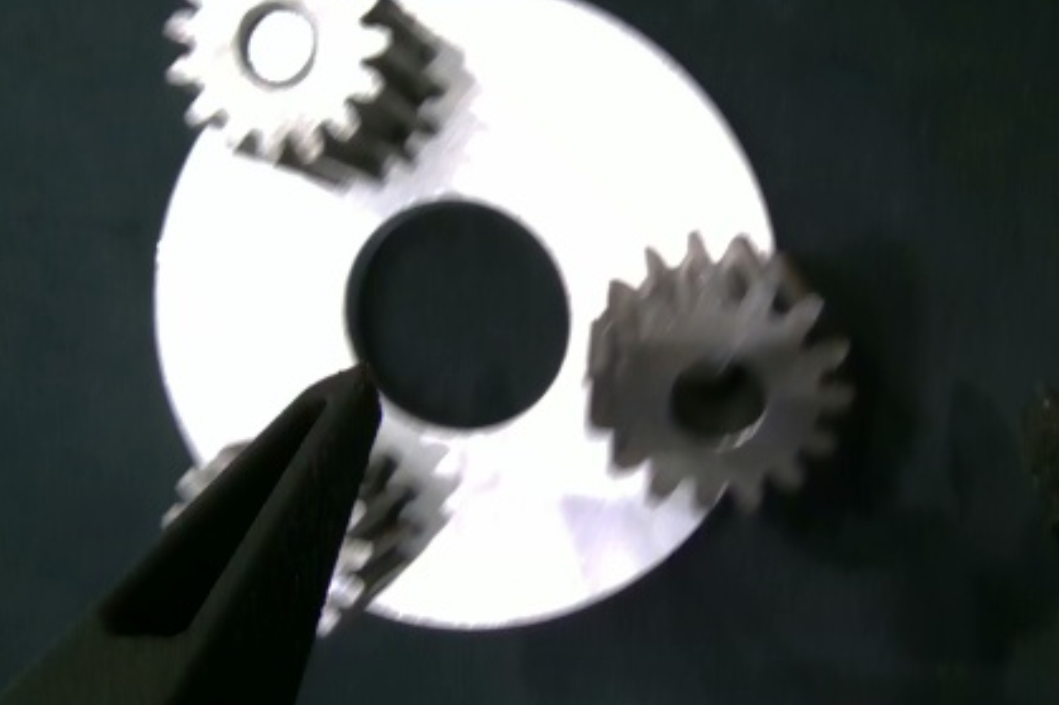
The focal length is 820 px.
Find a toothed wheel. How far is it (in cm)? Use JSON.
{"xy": [719, 397], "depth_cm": 14.4}
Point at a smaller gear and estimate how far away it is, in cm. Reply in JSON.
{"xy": [393, 526], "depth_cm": 17.3}
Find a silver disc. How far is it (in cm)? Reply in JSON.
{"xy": [585, 140], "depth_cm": 17.0}
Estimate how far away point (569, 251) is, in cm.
17.3
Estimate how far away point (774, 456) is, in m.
0.14
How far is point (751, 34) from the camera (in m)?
0.17
